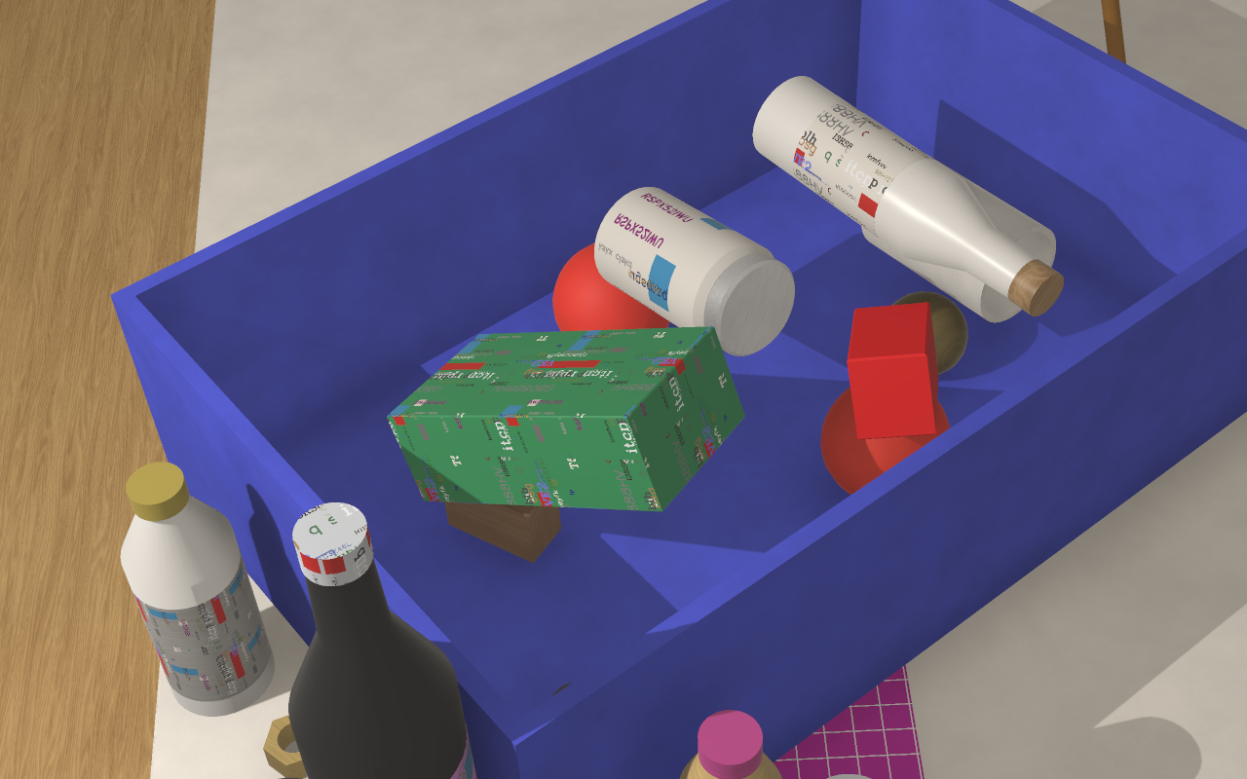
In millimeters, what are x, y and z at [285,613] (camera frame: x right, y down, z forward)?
(-201, 134, 1046)

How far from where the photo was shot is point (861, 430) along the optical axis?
99.6 cm

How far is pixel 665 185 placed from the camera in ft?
4.136

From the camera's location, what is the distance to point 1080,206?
1.204 metres

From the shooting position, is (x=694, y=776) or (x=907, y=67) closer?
(x=694, y=776)

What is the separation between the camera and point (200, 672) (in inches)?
38.53

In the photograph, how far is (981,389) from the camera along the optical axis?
1157 mm

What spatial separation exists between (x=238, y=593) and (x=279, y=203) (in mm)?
460

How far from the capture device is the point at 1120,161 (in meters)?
1.152

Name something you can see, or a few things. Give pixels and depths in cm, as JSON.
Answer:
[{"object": "bottle", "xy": [368, 669], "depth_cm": 74.1}, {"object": "jar", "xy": [694, 270], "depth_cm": 103.7}]

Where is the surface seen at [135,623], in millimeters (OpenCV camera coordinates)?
(-560, 269, 2017)

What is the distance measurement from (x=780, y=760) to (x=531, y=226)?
41.6cm

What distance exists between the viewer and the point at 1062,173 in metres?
1.203

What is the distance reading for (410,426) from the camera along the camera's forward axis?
101.8 cm

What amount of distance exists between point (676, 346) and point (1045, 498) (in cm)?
23.1

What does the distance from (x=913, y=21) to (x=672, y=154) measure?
0.645 feet

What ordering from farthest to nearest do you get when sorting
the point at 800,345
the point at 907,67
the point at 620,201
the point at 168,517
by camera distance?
the point at 907,67, the point at 800,345, the point at 620,201, the point at 168,517

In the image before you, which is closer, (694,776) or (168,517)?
(694,776)
